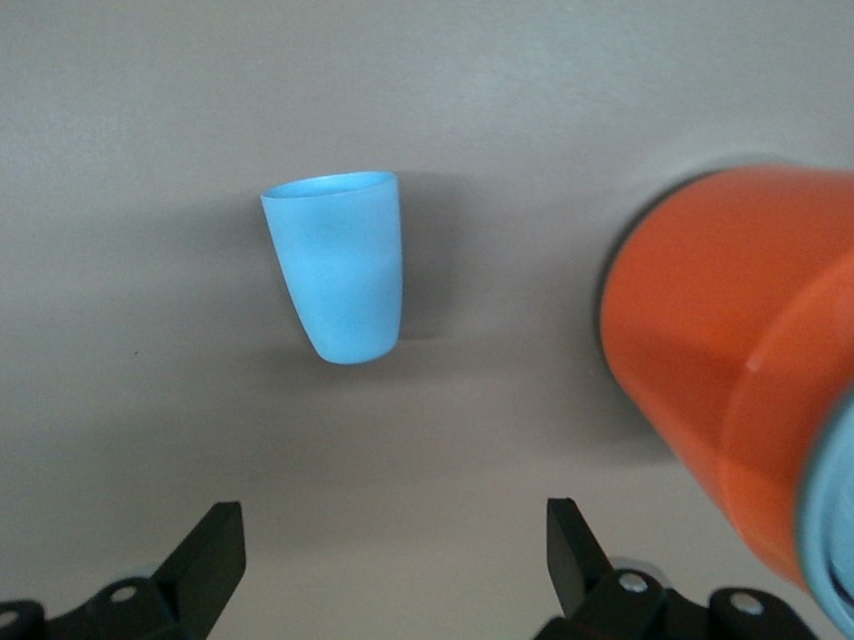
[request] Longest visible extent of the light-blue cup at 334,226? Tell me briefly.
[reply] The span of the light-blue cup at 334,226 along its longest direction is 11.8 centimetres.
[request] gripper aperture needed for the light-blue cup at 334,226? Tell me briefly.
[reply] The physical width of the light-blue cup at 334,226 comes out to 6.7 centimetres.
[request] Let me know the depth of the light-blue cup at 334,226. Tell me briefly.
[reply] The estimated depth of the light-blue cup at 334,226 from the camera is 27.0 centimetres.
